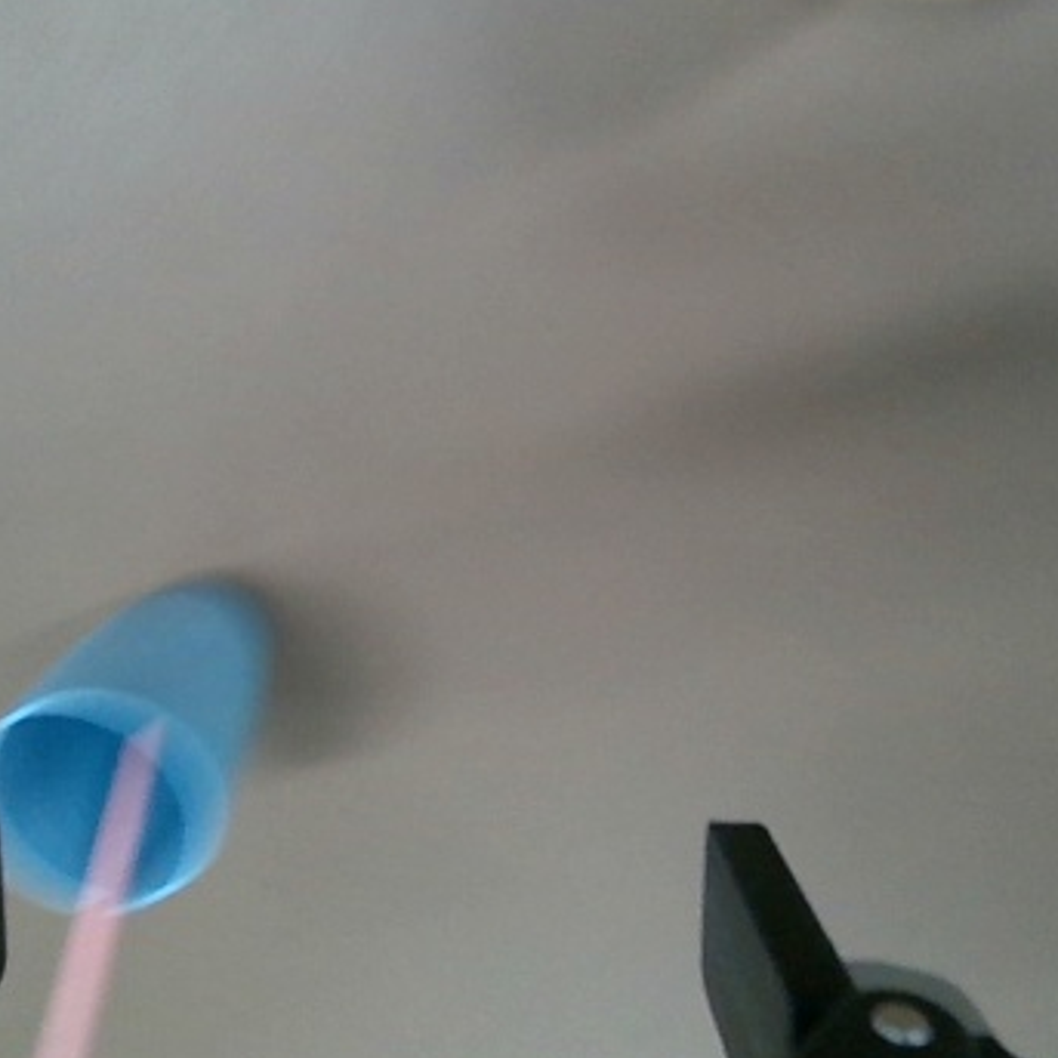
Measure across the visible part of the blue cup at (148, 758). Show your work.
Real span ≈ 7.8 cm
Edge pixels: (57, 663), (222, 835)
Apparent span = √((222 - 57)² + (835 - 663)²) = 238 px
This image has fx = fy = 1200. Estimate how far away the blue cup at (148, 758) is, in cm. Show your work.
Depth = focal length · real span / apparent span = 1200 · 7.8 / 238 = 39.3 cm
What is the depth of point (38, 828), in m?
0.399
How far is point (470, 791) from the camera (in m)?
0.477
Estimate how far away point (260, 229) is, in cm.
41.2
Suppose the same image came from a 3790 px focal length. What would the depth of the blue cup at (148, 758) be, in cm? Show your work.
Depth = focal length · real span / apparent span = 3790 · 7.8 / 238 = 124.2 cm
